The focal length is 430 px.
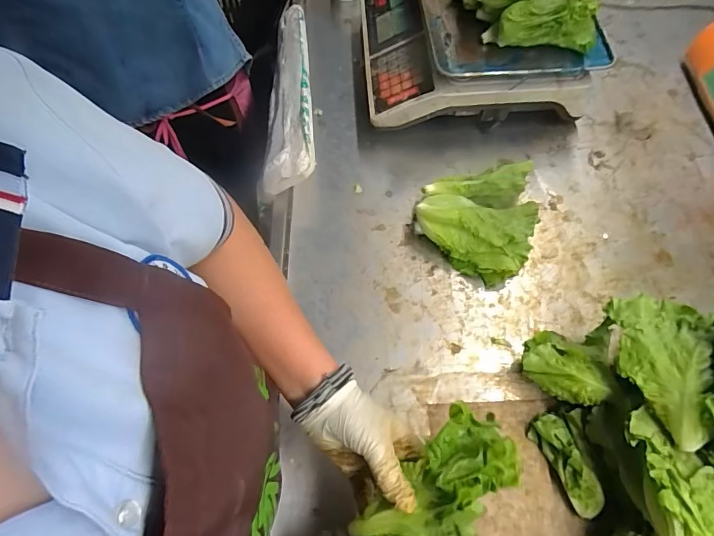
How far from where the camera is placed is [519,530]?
437 mm

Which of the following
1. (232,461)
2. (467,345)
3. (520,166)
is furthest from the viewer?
(520,166)

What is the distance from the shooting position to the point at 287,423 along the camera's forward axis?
1.576ft

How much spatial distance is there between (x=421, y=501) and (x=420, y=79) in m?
0.54

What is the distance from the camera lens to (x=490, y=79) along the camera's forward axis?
58.0cm

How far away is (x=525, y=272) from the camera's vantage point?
21.95 inches

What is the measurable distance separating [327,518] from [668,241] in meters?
0.55

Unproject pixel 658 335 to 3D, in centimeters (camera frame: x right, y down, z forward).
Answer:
(27.8, 6.3, 40.1)

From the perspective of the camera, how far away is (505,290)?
1.801 feet

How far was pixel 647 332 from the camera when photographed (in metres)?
0.41

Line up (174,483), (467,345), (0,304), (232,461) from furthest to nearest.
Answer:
(467,345) > (232,461) > (174,483) > (0,304)

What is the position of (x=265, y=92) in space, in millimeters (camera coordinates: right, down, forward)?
(-249, -473, 1148)

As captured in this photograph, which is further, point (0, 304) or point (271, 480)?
point (271, 480)

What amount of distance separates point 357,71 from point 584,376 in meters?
0.57

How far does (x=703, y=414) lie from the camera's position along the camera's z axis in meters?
0.36

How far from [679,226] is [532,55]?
1.005 feet

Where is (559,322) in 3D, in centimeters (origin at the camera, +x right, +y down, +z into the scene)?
(24.7, 6.7, 52.8)

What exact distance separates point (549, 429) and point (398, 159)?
0.41 meters

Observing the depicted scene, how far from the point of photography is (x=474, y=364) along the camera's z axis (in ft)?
1.67

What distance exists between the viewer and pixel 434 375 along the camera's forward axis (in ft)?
1.65

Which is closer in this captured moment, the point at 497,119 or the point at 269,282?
the point at 269,282

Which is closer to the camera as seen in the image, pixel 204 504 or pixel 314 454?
pixel 204 504

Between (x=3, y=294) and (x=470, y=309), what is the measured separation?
475 mm
